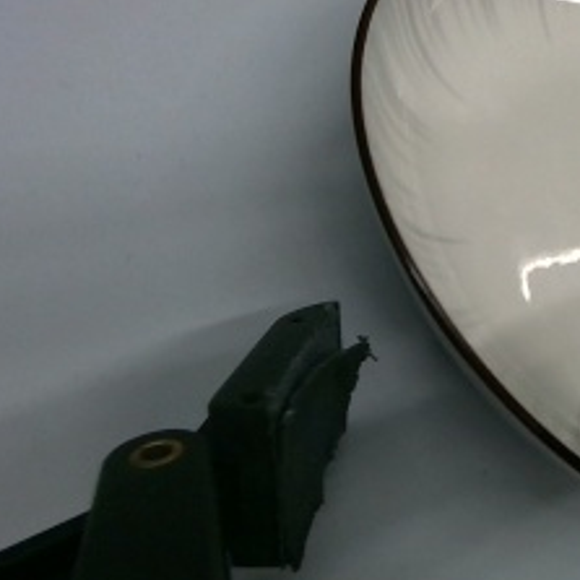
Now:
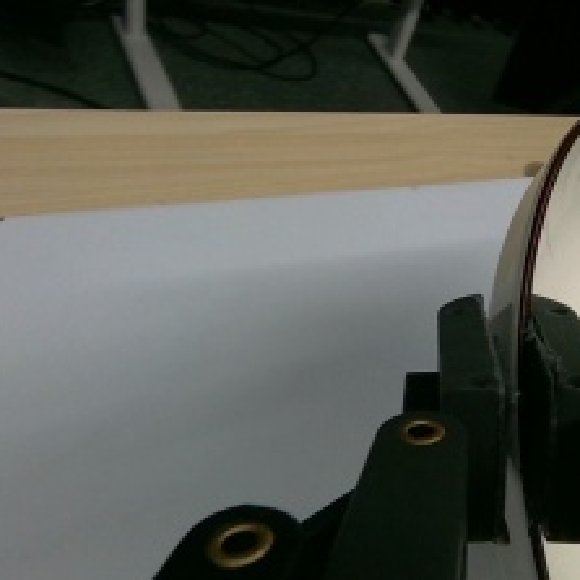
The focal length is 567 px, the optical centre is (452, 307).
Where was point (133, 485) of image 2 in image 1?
[61, 424]
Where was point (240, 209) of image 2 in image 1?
out of view
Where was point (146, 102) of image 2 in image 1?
out of view
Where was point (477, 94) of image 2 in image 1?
out of view
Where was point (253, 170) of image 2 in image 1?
out of view
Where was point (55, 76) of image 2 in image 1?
out of view
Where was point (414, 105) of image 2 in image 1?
out of view
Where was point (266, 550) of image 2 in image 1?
on the gripper
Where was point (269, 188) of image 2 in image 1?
out of view
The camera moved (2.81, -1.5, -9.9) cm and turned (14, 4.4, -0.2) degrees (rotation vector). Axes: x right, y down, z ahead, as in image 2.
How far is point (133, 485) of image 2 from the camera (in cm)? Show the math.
In image 1: (61, 424)
Lens distortion: small
Without the rotation = (61, 424) rotated by (-14, -4.4, 0.2) degrees = (-48, 591)
Shift in x = -48 - 133 = -181 px
Pixels from centre = -48 - 452 = -500 px
Depth = (focal length × move right - pixels from centre × move ahead) / shift = (567 × 2.81 - (-500) × (-9.9)) / (-181) = (1593.27 - 4950) / (-181) = -3356.73 / (-181) = 18.5 cm
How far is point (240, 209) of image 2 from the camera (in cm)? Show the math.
In image 1: out of view, so can't triangulate
Estimated depth ≈ 27.7 cm
